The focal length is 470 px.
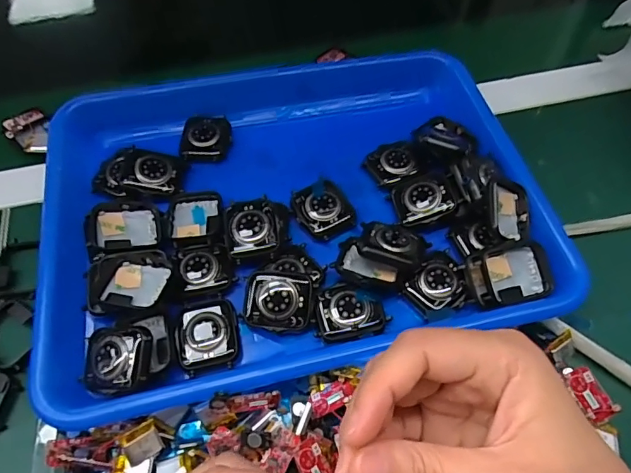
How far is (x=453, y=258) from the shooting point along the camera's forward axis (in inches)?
12.18

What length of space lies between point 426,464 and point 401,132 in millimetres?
269

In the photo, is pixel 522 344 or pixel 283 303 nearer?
pixel 522 344

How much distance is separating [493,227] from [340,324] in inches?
4.53

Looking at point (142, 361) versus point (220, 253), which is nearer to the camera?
point (142, 361)

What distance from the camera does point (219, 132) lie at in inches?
14.29

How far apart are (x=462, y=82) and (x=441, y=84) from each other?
0.018 m

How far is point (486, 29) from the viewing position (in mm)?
1872

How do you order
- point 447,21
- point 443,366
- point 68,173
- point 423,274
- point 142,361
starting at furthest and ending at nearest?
1. point 447,21
2. point 68,173
3. point 423,274
4. point 142,361
5. point 443,366

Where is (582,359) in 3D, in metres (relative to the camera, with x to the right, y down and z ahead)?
(0.171, 0.079, 0.297)

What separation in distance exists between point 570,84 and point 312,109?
239 mm

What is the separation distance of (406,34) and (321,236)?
6.948 feet

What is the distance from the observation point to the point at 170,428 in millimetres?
270

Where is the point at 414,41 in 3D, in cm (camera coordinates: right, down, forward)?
(45.0, -88.8, 212.3)

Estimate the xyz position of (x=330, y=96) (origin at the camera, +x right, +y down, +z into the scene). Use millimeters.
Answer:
(13, -118, 395)

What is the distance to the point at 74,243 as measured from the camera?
309 mm

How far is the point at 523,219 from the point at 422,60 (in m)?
0.164

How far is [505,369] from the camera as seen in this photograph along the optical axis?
171 millimetres

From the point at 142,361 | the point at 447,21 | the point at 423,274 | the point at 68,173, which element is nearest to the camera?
the point at 142,361

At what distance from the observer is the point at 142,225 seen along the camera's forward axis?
1.045 feet

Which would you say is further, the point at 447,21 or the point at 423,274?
the point at 447,21

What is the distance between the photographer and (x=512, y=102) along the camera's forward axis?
0.441 meters

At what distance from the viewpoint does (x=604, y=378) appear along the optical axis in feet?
0.958
